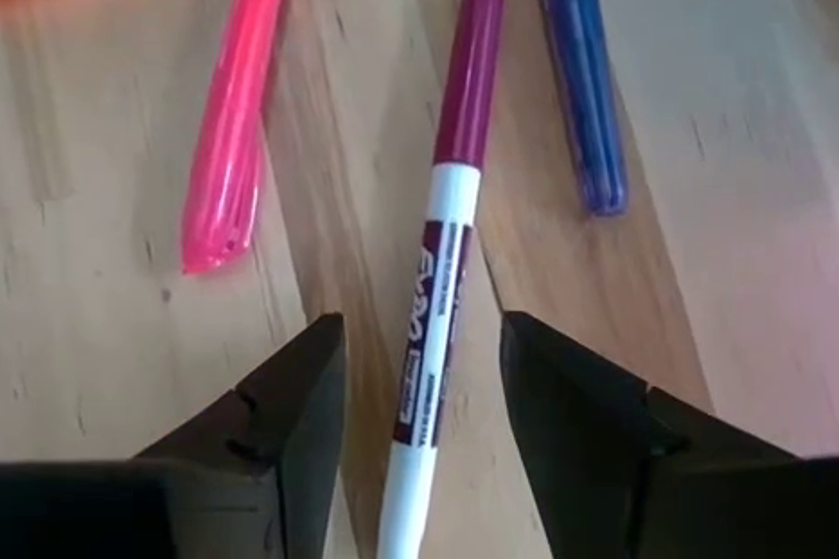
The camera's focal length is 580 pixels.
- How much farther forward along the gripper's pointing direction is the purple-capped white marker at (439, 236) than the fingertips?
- 2.6 cm
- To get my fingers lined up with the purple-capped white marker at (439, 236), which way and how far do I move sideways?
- right 0.4 cm
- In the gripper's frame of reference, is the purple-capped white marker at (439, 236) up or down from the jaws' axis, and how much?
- up 1.0 cm
